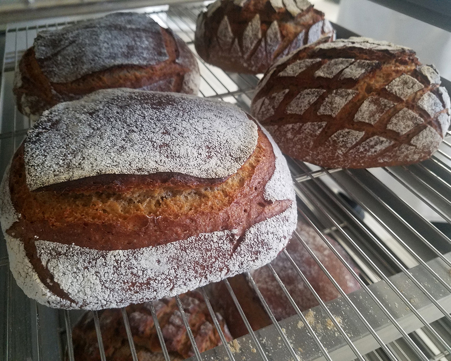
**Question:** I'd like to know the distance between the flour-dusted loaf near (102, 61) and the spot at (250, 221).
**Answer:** About 290 mm.

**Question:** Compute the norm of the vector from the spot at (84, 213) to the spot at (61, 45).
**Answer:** Best guess: 289 mm.

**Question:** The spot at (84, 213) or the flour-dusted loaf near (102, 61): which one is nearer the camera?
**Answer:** I'd say the spot at (84, 213).

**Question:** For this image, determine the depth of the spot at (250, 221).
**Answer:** 425 mm.

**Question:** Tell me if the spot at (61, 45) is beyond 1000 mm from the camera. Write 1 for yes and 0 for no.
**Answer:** 0

